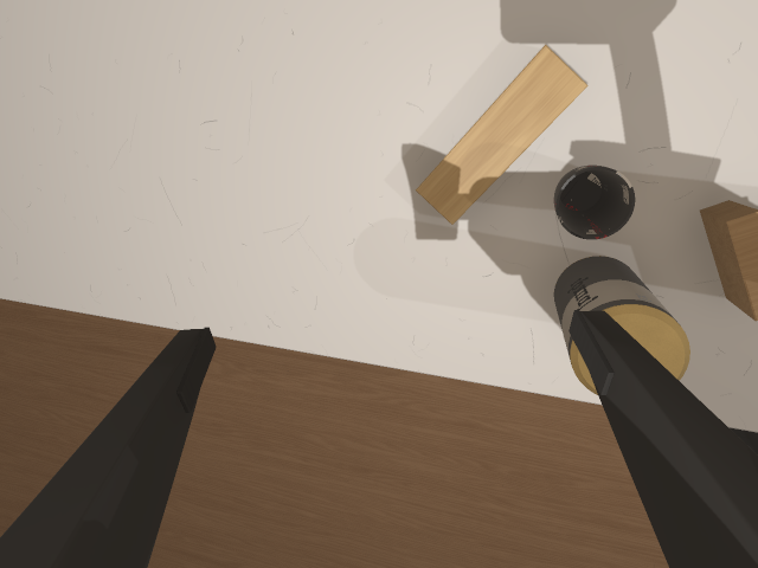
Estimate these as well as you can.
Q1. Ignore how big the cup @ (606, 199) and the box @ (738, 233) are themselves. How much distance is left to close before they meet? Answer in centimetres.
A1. approx. 6 cm

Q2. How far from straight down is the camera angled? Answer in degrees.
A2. approx. 24 degrees

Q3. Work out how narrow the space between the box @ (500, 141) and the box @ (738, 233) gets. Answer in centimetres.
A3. approx. 13 cm

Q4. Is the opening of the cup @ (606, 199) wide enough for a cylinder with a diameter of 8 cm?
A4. no

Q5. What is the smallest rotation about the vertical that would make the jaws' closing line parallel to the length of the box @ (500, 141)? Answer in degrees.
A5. approx. 46 degrees

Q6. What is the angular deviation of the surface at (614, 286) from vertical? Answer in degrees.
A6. approx. 0 degrees

